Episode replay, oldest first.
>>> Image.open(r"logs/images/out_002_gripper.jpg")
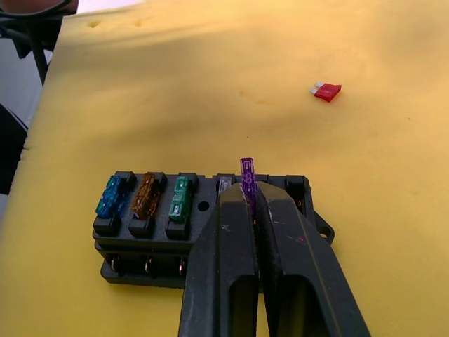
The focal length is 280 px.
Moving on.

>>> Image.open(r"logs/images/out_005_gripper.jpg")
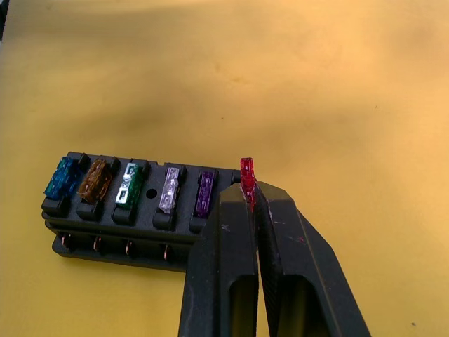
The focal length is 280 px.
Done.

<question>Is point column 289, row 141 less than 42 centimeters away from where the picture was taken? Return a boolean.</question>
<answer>True</answer>
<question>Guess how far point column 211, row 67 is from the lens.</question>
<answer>Roughly 20.3 centimeters.</answer>
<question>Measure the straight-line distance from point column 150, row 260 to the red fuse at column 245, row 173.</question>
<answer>Roughly 6.2 centimeters.</answer>
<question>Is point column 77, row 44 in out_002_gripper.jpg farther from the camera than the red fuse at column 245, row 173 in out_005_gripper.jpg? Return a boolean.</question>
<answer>True</answer>
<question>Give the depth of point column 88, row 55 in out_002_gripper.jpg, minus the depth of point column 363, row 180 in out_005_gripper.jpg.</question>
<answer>11.0 centimeters.</answer>
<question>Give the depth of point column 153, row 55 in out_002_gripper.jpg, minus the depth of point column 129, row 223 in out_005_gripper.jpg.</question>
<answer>14.1 centimeters.</answer>
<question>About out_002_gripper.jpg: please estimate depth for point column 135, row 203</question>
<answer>Roughly 11.0 centimeters.</answer>
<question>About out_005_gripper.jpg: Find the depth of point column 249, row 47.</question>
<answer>Roughly 21.9 centimeters.</answer>
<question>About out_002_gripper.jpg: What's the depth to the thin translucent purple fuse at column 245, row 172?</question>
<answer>Roughly 10.6 centimeters.</answer>
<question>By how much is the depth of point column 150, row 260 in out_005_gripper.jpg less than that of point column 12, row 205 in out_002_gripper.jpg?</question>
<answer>2.7 centimeters.</answer>
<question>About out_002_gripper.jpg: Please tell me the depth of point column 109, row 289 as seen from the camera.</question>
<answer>Roughly 12.0 centimeters.</answer>
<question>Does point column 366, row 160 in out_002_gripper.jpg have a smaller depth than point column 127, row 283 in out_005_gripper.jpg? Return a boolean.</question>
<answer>False</answer>
